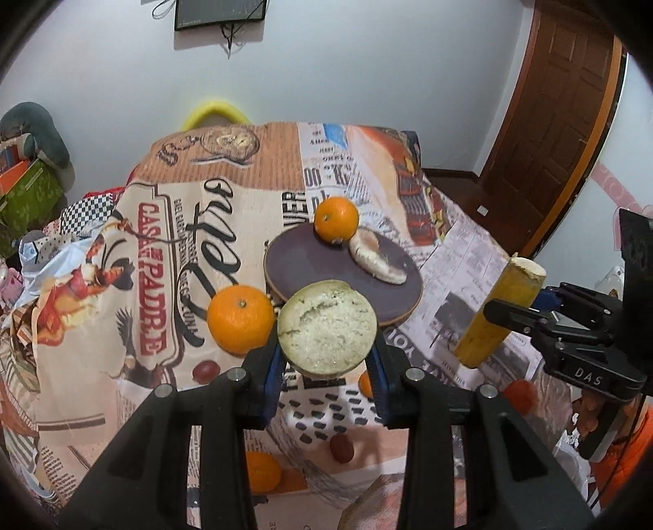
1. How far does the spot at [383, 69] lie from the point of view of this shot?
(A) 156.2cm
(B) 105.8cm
(B)
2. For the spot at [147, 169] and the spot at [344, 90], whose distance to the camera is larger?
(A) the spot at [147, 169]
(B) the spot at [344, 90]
(B)
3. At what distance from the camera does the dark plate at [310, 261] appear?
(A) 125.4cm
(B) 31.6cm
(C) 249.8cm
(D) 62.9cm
(B)
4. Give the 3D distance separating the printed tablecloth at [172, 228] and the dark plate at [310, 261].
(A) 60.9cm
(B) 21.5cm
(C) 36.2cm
(B)
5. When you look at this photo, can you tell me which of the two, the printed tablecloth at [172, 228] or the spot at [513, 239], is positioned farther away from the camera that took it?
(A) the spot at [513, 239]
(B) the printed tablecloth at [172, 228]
(A)
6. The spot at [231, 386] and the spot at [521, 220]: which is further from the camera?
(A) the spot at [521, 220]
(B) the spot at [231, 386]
(A)
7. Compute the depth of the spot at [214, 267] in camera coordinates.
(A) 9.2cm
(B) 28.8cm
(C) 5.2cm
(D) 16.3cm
(B)
